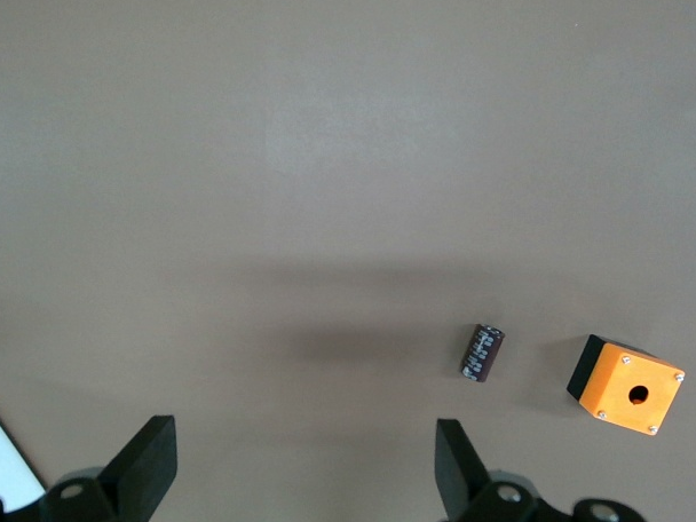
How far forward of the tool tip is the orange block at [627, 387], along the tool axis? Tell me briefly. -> The orange block at [627, 387]: 28.5 cm.
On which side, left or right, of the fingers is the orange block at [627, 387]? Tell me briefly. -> My answer: right.
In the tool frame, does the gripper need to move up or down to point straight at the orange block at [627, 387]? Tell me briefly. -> Move the gripper down.
